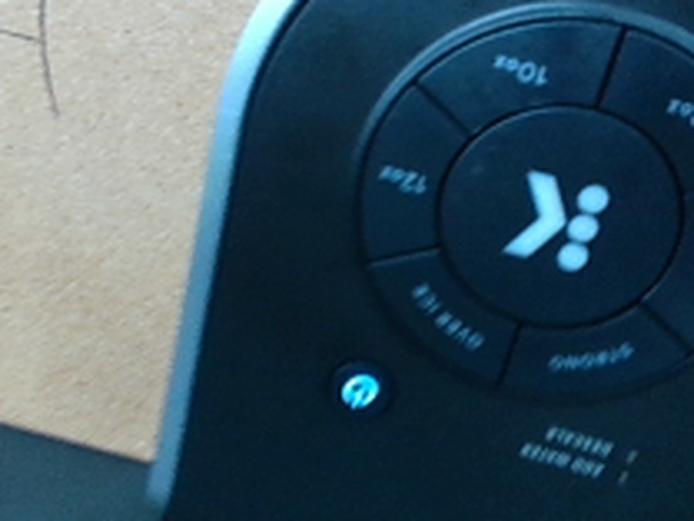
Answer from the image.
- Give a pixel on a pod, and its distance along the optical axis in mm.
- I can't find the pod in this picture.
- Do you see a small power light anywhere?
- yep
